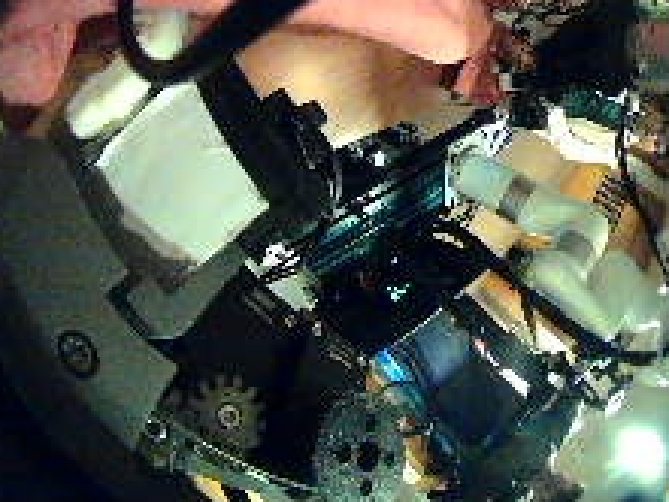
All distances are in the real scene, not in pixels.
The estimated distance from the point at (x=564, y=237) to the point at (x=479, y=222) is 240.2 cm.
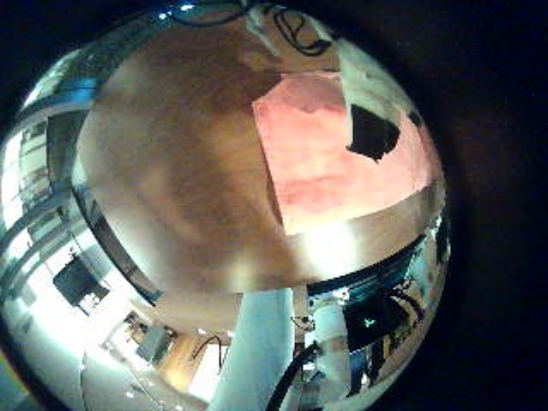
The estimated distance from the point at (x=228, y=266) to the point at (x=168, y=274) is 18.9 cm.
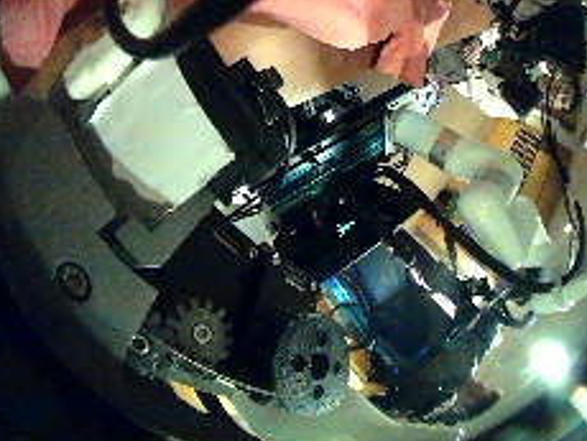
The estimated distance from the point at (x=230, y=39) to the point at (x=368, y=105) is 33.2 cm.
